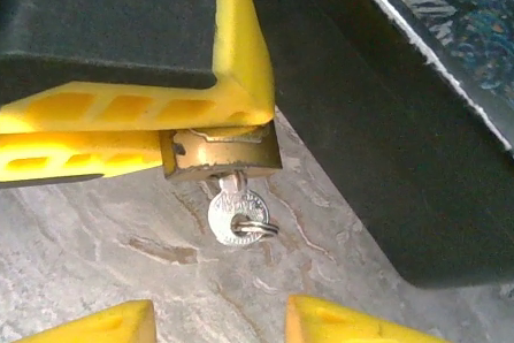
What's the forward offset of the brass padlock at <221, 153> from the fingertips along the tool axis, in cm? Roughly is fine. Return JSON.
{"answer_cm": 2}
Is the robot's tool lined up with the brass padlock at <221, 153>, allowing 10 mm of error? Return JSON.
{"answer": false}
